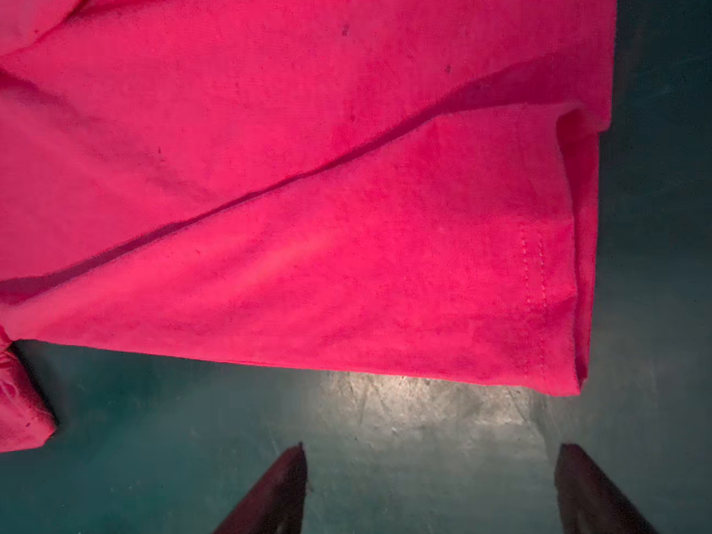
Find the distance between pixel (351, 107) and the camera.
15.8 centimetres

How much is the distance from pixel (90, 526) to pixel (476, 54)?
41.6 centimetres

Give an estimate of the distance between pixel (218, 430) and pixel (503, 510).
17.2 centimetres

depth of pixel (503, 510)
17.1 centimetres

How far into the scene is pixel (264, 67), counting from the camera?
17.1 centimetres

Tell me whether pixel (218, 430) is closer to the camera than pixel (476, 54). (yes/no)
no

